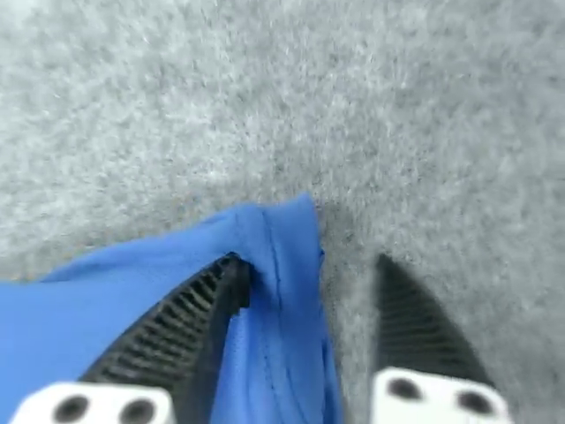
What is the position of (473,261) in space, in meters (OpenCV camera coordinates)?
(0.065, 0.018, 0.134)

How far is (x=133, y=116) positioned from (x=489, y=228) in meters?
0.131

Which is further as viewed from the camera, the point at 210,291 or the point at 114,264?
the point at 114,264

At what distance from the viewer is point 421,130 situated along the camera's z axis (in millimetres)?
133

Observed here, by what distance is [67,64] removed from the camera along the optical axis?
15.4 centimetres

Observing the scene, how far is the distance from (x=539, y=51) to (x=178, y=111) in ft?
0.395

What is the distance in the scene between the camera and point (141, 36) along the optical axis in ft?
0.483

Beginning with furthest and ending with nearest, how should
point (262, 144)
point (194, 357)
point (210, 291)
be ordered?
point (262, 144), point (210, 291), point (194, 357)

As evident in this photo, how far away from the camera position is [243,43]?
0.140 m

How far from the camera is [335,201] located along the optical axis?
0.459 feet

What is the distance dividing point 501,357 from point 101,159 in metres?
0.160

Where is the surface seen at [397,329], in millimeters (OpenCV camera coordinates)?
(29, 29, 96)

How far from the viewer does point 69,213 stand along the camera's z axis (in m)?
0.159

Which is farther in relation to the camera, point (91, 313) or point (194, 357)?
point (91, 313)

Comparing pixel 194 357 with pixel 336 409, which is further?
pixel 336 409

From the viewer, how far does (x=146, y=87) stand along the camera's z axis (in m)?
0.148

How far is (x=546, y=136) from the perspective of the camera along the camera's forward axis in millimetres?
126

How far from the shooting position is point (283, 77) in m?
0.139

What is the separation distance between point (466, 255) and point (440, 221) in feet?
0.047

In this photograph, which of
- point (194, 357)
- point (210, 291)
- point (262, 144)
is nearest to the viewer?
point (194, 357)

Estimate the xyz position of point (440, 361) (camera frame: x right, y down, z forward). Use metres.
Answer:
(0.034, 0.032, 0.084)

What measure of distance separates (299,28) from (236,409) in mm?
127

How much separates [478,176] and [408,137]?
0.084 ft
